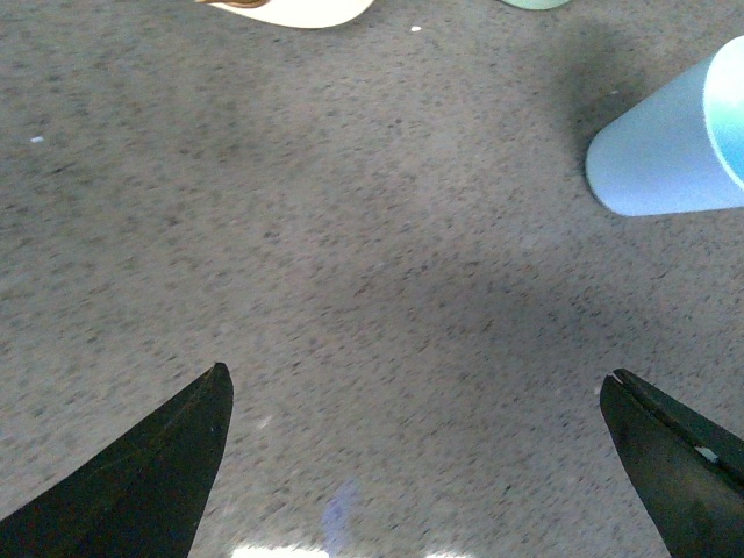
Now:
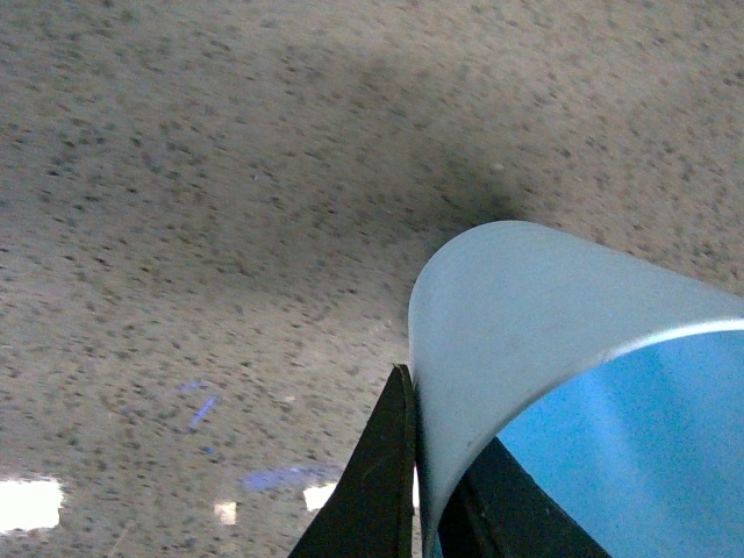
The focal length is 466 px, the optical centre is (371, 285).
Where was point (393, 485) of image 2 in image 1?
on the gripper
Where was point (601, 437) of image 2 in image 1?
out of view
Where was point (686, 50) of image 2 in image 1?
out of view
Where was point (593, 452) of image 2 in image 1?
out of view
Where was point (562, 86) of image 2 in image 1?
out of view
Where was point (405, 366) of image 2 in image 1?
on the gripper
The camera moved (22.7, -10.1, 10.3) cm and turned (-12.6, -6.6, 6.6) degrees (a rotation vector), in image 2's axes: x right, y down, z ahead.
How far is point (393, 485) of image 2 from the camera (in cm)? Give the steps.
Same point in image 1: it moves with the camera, so can't triangulate
Depth ≈ 6.6 cm
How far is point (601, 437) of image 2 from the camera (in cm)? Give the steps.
Same point in image 1: out of view, so can't triangulate
Depth ≈ 12.8 cm
